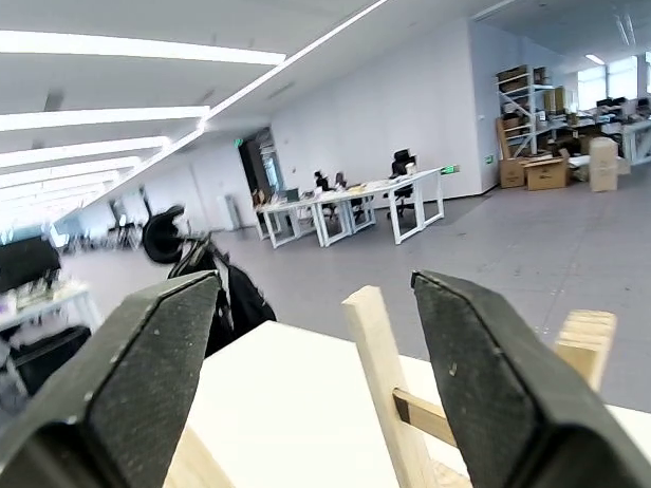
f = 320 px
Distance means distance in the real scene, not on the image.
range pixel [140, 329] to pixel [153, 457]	26 mm
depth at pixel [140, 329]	61 mm
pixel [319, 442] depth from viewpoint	433 mm
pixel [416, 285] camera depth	98 mm
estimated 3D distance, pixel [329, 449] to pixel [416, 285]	415 mm
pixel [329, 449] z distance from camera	418 mm
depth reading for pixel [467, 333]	68 mm
